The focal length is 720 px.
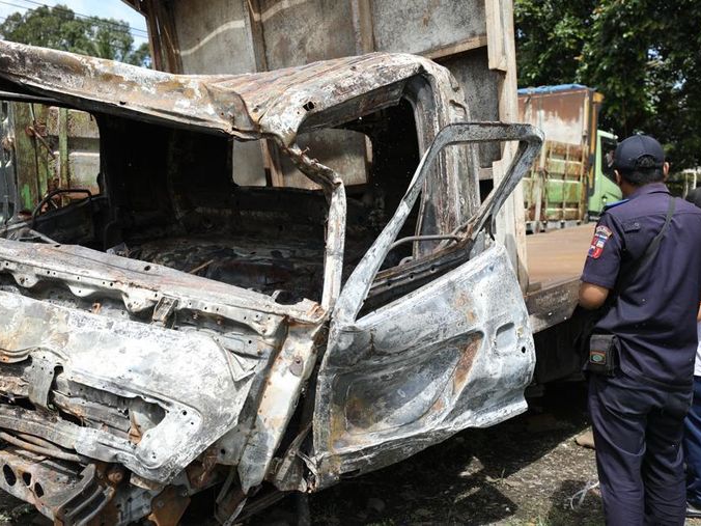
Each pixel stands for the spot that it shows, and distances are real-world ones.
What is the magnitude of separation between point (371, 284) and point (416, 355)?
352mm

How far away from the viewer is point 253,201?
486 cm

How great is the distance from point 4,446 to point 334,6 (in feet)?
12.0

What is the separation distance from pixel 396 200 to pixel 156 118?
1.70 m

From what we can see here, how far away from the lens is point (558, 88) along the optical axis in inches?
438

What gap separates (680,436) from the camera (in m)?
2.97

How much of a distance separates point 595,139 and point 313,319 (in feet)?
32.7

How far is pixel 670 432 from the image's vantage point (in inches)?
115

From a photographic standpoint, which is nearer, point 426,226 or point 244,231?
point 426,226

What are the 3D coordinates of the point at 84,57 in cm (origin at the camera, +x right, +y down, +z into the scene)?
(-110, -85, 297)

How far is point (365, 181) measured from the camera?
5302mm

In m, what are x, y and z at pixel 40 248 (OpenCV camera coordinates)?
(-1.47, -0.07, 3.40)

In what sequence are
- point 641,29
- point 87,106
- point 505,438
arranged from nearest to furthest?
point 87,106, point 505,438, point 641,29

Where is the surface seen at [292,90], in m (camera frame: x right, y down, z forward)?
(-0.23, -0.69, 2.88)

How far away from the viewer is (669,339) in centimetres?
281

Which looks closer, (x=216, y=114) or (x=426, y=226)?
(x=216, y=114)

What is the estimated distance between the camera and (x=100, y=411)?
259cm

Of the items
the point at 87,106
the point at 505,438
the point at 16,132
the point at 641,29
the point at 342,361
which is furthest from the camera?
the point at 641,29

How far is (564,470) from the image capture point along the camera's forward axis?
4.12 meters

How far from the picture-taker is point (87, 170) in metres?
6.51

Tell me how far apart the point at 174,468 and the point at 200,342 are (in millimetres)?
445

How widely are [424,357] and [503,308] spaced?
489 millimetres

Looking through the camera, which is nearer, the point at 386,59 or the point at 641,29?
the point at 386,59
